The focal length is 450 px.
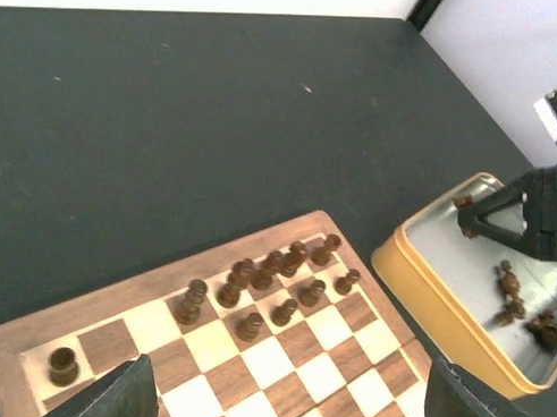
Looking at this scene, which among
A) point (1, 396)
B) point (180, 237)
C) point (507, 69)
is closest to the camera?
point (1, 396)

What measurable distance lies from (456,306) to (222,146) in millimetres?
270

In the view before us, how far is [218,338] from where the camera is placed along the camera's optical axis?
1.033 feet

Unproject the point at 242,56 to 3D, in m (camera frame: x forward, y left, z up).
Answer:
(0.561, 0.045, 0.188)

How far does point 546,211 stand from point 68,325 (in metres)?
0.332

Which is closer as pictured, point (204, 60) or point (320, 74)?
point (204, 60)

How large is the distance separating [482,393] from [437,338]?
1.173 ft

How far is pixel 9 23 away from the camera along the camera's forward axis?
1.508ft

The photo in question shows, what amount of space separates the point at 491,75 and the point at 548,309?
0.435 m

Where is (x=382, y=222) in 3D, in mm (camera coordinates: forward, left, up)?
(474, -112, -16)

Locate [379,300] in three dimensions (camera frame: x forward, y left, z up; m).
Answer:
(0.381, -0.088, -0.081)

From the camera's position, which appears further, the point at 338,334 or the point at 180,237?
the point at 180,237

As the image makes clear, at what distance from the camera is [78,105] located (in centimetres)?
42.7

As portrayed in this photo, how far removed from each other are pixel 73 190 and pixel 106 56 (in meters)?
0.180

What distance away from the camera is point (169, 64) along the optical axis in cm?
50.5

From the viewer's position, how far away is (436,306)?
388 mm

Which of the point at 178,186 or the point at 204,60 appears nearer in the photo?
the point at 178,186

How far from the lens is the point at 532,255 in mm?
312

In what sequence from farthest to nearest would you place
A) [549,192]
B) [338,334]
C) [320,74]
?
[320,74] > [338,334] > [549,192]

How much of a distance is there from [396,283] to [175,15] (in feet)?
1.375

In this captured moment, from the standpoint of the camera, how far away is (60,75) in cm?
44.2

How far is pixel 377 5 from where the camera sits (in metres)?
0.770

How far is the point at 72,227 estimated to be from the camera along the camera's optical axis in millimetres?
353
